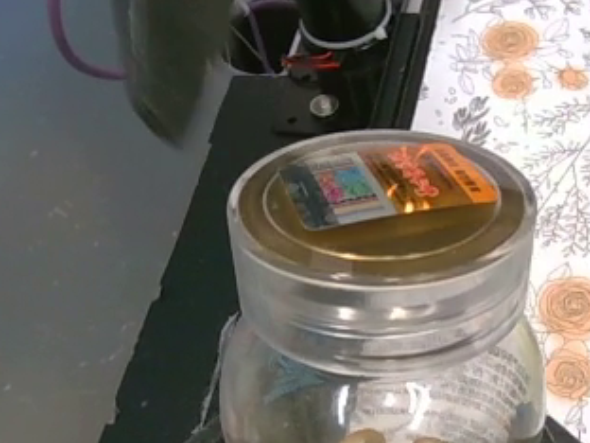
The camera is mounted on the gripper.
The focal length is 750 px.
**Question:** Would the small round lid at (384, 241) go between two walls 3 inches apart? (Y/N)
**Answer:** Y

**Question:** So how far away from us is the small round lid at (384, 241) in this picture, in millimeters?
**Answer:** around 87 millimeters

